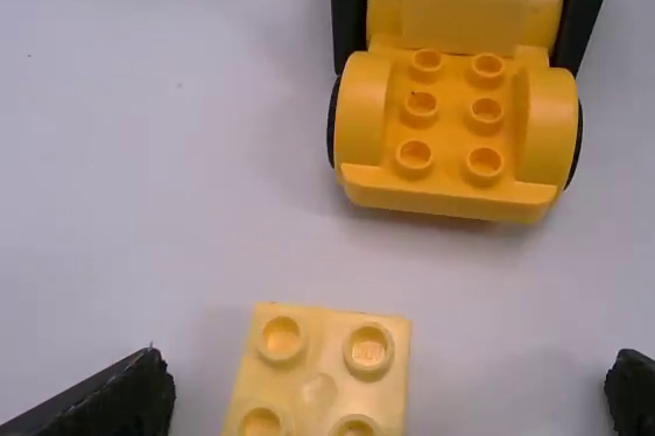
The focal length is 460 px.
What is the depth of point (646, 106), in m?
0.147
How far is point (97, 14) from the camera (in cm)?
17.1
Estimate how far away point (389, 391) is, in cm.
8.3
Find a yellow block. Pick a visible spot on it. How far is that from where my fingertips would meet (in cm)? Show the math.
Where the fingertips would meet: pixel (385, 377), depth ≈ 9.5 cm
Yellow block: pixel (317, 408), depth ≈ 8.1 cm
Forward = object depth - fingertip depth = 8.1 - 9.5 = -1.4 cm
Right of the fingertips ≈ -1.2 cm
Down from the fingertips ≈ 0.1 cm
Distance = sqrt(forward^2 + right^2 + down^2) = sqrt((-1.4)^2 + (-1.2)^2 + 0.1^2) = 1.8 cm
